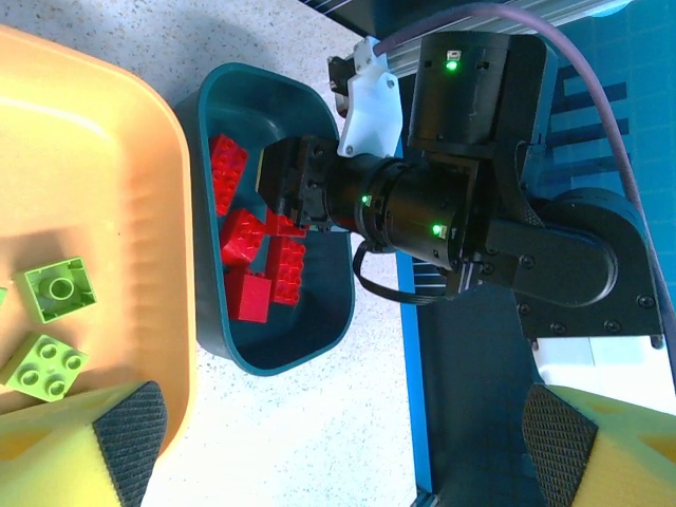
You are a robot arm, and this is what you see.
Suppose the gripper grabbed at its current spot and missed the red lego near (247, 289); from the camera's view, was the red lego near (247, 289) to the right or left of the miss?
Left
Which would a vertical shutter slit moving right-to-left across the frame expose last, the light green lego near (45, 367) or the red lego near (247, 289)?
The light green lego
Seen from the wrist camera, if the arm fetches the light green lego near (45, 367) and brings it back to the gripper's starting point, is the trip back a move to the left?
No
